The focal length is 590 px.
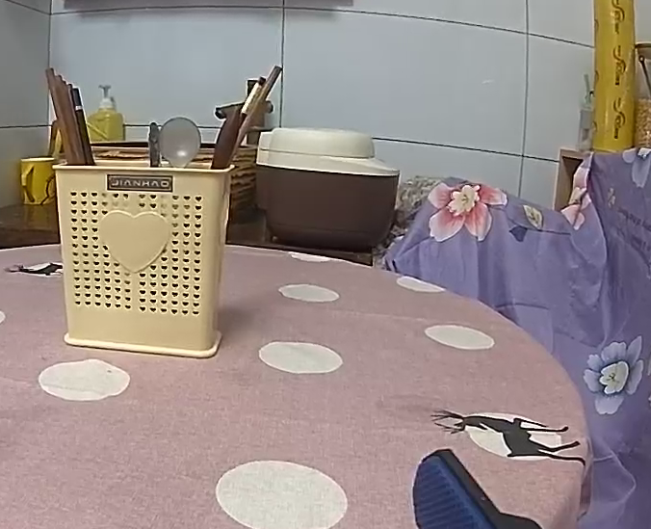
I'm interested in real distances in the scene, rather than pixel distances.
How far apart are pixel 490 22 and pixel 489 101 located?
194 mm

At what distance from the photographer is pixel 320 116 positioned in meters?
1.385

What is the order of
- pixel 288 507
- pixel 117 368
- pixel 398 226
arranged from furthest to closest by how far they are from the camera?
pixel 398 226 → pixel 117 368 → pixel 288 507

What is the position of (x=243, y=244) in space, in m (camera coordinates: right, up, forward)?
(-0.133, 0.033, 0.956)

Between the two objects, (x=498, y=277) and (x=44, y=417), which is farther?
(x=498, y=277)

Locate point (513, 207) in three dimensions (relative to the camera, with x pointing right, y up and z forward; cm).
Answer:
(31.8, 9.4, 95.3)

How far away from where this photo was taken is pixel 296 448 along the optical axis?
14.11 inches

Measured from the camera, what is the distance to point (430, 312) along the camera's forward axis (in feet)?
2.209

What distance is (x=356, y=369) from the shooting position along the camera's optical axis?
49.5cm

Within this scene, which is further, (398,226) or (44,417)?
(398,226)

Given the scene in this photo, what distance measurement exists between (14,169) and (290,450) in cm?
116.3

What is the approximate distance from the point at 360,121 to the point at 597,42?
60.2 cm

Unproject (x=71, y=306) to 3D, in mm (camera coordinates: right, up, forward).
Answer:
(-216, -36, 473)

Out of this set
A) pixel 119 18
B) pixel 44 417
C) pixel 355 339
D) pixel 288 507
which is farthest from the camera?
pixel 119 18

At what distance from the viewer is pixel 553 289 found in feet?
3.073

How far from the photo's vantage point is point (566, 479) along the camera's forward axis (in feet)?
1.128

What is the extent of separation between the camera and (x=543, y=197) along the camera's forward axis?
1.422 metres

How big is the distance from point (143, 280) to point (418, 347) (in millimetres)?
262

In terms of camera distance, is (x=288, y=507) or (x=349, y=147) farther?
(x=349, y=147)

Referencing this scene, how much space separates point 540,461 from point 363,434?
12.5cm

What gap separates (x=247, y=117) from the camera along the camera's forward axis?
0.511 metres

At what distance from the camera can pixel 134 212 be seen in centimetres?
45.2

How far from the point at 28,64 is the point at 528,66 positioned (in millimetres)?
1218
